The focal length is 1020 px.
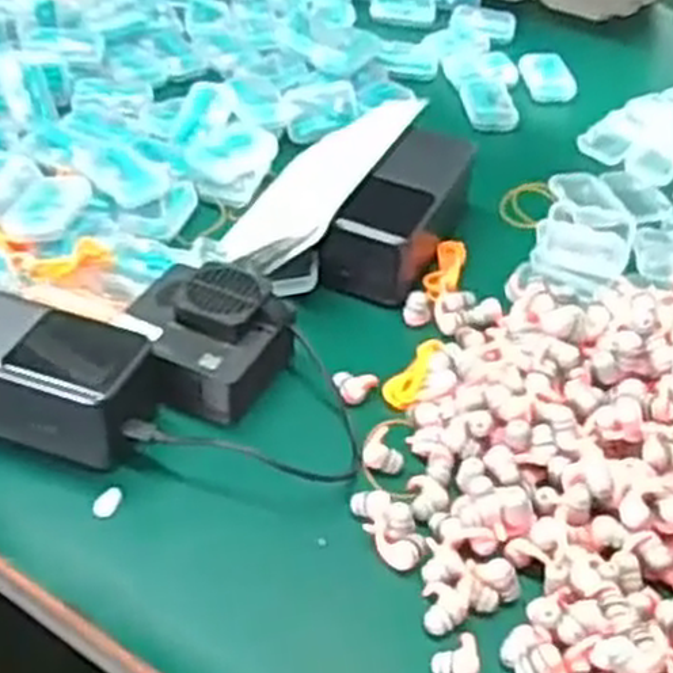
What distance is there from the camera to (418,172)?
2.068ft

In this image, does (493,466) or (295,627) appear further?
(493,466)

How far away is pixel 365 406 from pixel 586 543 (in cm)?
13.9

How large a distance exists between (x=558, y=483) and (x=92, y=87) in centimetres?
46.2

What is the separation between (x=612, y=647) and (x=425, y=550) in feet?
0.31

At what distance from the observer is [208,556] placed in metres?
0.47

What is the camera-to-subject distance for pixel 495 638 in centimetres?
43.6

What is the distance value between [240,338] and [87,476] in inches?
4.07

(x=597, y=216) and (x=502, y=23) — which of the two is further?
(x=502, y=23)

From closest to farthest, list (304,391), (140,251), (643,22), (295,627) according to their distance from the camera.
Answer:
(295,627) → (304,391) → (140,251) → (643,22)

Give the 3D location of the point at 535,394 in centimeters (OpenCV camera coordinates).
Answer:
(9.9, 2.9, 50.3)

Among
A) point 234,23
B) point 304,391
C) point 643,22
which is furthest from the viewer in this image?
point 643,22

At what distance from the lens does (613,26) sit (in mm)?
999

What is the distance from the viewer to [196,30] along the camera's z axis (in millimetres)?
845

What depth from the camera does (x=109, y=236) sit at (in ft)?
2.05

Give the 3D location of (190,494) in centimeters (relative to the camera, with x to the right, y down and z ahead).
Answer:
(-7.0, 7.6, 49.1)

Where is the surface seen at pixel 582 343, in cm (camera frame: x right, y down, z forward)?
(12.6, 0.4, 52.0)

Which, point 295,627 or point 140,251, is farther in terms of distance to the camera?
point 140,251

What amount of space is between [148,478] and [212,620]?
8.4cm

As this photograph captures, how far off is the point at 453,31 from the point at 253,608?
0.59 meters

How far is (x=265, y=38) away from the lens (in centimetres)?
82.5

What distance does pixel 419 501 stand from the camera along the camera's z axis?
0.48 meters

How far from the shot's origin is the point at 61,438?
476 mm
